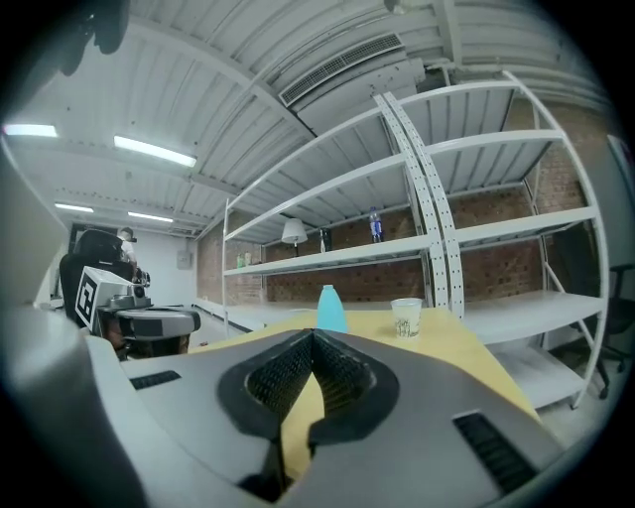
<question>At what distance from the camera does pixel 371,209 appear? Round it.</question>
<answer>0.8 m</answer>
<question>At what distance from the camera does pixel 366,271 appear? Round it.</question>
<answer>1.3 m</answer>
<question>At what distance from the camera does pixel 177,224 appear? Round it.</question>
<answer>3.7 m</answer>
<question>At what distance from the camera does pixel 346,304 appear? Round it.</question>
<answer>1.3 m</answer>
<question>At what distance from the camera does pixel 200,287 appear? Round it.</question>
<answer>4.2 m</answer>
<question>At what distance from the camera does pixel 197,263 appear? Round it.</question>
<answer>4.6 m</answer>
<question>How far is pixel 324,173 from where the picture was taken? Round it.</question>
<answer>1.3 m</answer>
